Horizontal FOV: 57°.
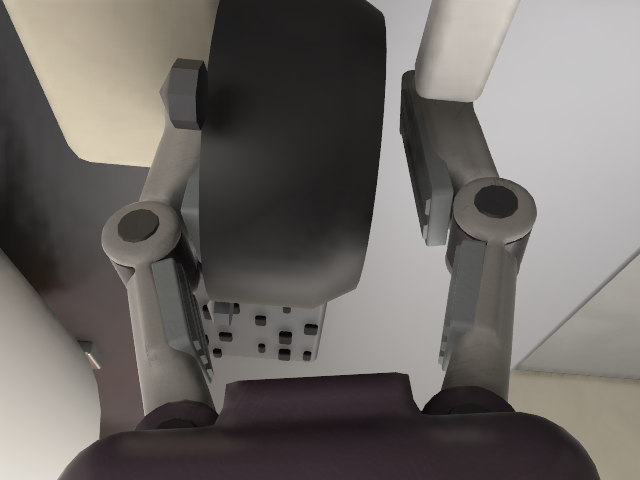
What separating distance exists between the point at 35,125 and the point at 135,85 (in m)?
0.212

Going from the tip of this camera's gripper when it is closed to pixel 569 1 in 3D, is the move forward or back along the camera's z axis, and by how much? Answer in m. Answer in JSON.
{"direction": "forward", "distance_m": 0.105}

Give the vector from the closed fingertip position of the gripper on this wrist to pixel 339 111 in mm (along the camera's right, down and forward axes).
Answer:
(3, 3, -40)

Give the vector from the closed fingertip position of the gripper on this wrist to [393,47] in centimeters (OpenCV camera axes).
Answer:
(3.1, -6.0, 12.8)

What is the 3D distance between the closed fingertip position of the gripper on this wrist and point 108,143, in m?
0.053

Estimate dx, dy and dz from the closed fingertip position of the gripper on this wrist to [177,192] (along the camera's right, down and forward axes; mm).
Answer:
(-24, 12, -17)

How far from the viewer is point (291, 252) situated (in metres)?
0.084

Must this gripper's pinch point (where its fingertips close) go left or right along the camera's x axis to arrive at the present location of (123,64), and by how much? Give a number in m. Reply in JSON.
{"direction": "left", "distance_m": 0.038}

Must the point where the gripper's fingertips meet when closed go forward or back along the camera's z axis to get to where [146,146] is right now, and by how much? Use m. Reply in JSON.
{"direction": "forward", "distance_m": 0.020}

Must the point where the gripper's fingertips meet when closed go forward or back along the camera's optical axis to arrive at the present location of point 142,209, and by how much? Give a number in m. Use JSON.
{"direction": "back", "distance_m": 0.021}

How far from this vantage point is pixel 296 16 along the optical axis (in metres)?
0.082

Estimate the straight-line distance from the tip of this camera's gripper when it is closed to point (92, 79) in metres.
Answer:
0.048

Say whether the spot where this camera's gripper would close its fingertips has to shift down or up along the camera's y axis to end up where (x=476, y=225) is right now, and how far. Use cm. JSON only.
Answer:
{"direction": "down", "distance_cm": 1.8}

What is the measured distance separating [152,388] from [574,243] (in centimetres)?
33.9

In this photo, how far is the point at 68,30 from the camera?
111 millimetres

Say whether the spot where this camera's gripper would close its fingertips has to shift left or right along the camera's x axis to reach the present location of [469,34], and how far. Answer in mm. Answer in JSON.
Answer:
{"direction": "right", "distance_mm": 20}

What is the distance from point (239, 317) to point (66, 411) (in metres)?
0.144

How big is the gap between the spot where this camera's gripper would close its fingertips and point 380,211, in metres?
0.235

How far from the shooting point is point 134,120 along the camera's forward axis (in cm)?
13.1

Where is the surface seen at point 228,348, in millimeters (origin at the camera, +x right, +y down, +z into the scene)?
(-82, 97, 529)
